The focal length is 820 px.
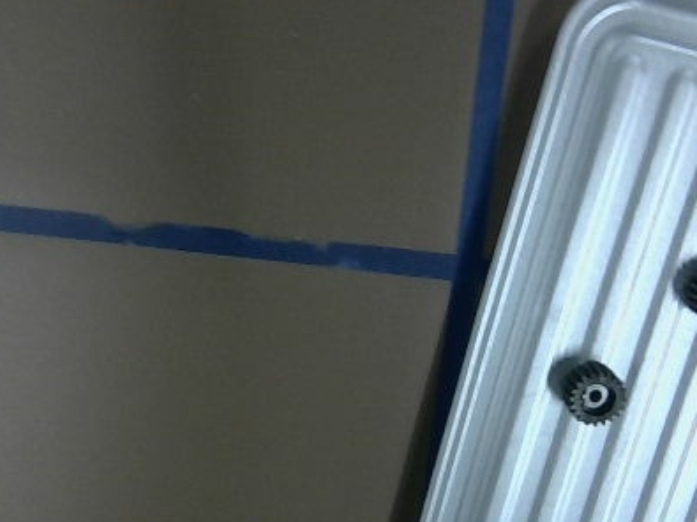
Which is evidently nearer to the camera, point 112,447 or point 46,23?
point 46,23

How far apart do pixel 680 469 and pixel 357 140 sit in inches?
6.87

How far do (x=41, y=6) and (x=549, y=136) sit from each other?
0.179 meters

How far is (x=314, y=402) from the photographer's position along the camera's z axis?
30.9 centimetres

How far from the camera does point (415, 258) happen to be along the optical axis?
29.7 cm

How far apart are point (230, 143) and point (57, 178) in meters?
0.063

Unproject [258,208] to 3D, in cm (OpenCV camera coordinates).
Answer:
(-3.2, -1.9, 29.7)

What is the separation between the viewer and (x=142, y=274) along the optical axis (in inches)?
11.98

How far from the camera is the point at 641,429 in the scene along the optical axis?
302 mm

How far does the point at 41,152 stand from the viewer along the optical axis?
0.978 ft

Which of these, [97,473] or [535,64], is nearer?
[535,64]

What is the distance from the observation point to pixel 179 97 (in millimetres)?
292

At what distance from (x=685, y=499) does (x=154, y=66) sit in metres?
0.253

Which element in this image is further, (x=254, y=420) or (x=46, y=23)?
(x=254, y=420)

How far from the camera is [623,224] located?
288 millimetres

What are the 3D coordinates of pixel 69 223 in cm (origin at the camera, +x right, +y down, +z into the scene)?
(-10.0, -1.3, 30.2)

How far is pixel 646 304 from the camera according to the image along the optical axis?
0.293 m

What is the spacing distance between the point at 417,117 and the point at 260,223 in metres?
0.067

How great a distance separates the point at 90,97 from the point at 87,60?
0.012 metres

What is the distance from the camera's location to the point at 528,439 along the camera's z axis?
12.02 inches

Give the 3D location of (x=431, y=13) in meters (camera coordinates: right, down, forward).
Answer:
(0.028, -0.084, 0.281)
